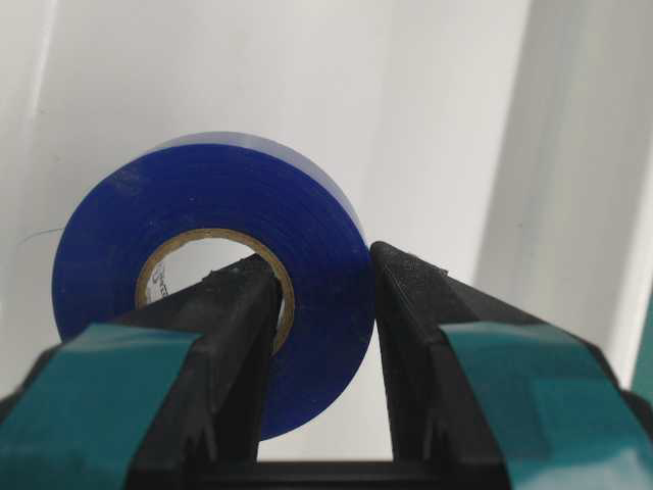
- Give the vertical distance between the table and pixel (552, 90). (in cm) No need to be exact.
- 0 cm.
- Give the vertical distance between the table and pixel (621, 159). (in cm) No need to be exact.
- 3 cm.
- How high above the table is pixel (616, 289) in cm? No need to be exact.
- 4 cm.
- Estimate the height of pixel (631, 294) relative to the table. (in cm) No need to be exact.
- 4 cm.
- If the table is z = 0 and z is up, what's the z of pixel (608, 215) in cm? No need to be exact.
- 3 cm.
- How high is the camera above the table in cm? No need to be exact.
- 22 cm.
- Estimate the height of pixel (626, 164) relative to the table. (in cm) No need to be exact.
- 3 cm.
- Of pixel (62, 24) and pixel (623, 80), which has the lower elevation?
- Pixel (62, 24).
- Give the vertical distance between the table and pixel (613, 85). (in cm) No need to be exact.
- 2 cm.
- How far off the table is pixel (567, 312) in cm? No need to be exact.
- 2 cm.
